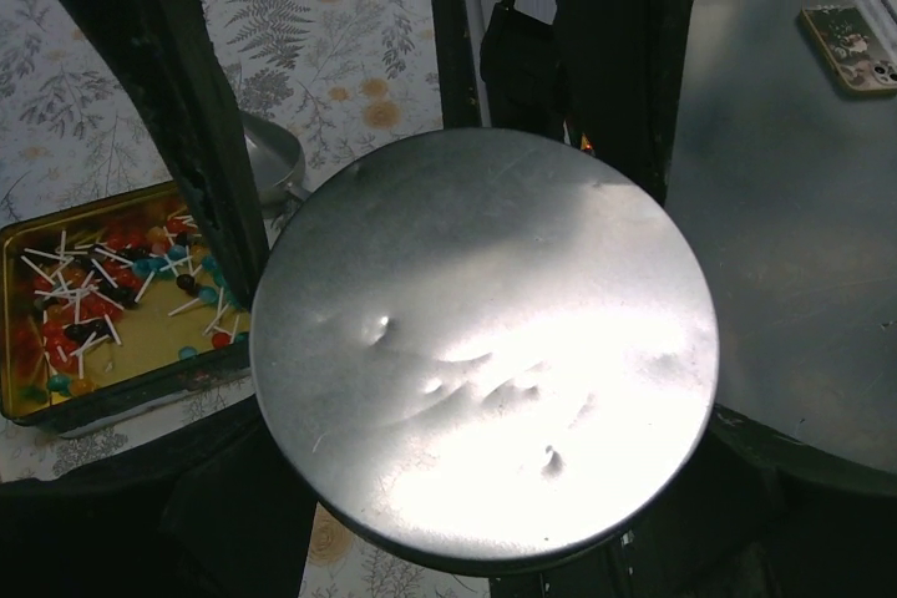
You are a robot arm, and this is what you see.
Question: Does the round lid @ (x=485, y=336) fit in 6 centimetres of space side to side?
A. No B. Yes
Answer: A. No

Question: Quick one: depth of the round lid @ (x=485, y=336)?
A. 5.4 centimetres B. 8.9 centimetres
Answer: B. 8.9 centimetres

